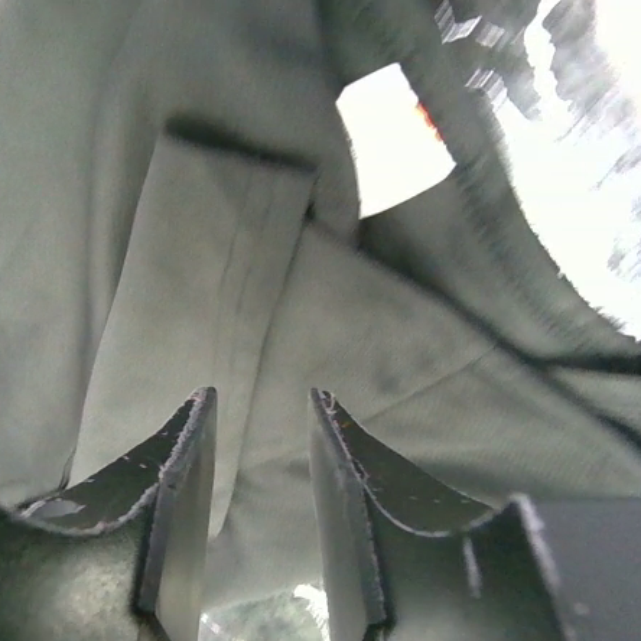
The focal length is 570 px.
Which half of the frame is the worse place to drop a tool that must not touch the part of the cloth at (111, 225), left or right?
left
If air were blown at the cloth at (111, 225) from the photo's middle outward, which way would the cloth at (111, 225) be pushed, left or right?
left
